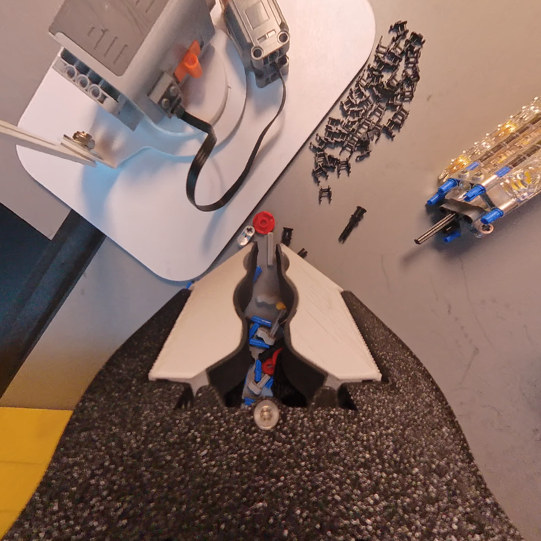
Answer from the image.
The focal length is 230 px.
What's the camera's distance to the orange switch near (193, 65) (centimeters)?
Roughly 13.3 cm from the viewpoint.
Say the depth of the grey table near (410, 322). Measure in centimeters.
About 16.8 cm from the camera.
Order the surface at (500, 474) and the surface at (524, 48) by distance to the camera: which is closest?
I'd say the surface at (524, 48).
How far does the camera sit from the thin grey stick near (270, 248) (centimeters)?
Roughly 16.6 cm from the viewpoint.
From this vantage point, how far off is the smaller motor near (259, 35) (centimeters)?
12.6 cm, roughly.
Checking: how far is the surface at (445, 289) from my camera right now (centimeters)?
Roughly 16.4 cm.
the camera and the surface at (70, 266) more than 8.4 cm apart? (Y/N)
Y
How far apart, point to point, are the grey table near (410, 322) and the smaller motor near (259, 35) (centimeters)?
About 20.6 cm apart.
